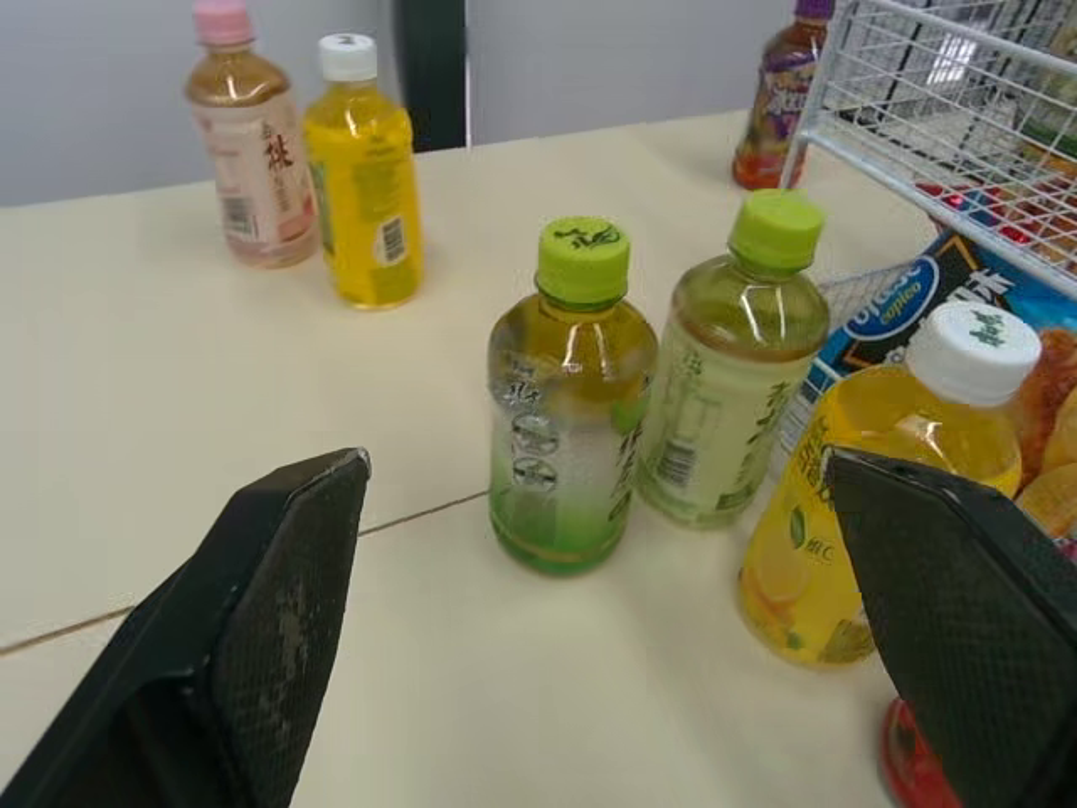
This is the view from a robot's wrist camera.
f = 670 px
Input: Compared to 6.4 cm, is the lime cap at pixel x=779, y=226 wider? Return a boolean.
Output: false
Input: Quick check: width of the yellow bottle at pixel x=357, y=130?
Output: 5.6 cm
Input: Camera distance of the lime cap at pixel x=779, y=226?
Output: 22.5 cm
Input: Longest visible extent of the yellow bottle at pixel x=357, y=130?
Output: 15.4 cm
